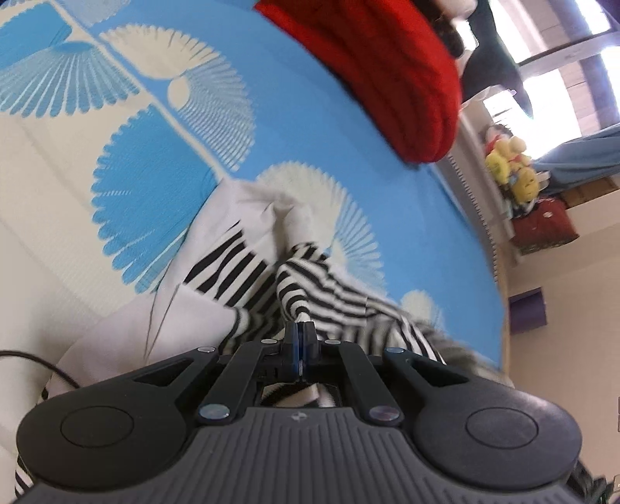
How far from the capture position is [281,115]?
0.375m

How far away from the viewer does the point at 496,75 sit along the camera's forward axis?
52.0cm

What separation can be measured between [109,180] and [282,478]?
25.2 centimetres

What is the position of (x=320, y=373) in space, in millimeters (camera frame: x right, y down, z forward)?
(7, 42, 103)

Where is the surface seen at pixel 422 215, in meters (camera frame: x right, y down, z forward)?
(0.280, -0.109, 0.624)

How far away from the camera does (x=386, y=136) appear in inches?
23.75

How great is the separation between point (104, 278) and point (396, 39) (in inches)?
23.47

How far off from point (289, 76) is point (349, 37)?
0.591 ft

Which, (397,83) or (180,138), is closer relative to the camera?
(180,138)

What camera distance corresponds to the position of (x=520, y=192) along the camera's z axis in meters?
1.049

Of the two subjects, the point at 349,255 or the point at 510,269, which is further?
the point at 510,269

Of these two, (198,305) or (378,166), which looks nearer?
(198,305)

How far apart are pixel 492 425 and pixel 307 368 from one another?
0.234ft

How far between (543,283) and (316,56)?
1437 millimetres

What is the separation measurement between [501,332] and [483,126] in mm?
1105

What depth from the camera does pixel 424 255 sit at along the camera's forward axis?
575 millimetres

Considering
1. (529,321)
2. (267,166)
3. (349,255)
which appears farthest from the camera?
(529,321)

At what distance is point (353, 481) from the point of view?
40mm

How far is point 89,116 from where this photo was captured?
18.9 cm

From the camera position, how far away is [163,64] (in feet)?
0.838

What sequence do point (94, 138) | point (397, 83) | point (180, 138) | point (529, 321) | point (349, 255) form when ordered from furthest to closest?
point (529, 321), point (397, 83), point (349, 255), point (180, 138), point (94, 138)

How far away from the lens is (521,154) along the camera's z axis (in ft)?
3.290

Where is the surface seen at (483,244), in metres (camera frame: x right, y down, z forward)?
(0.775, -0.078, 1.047)
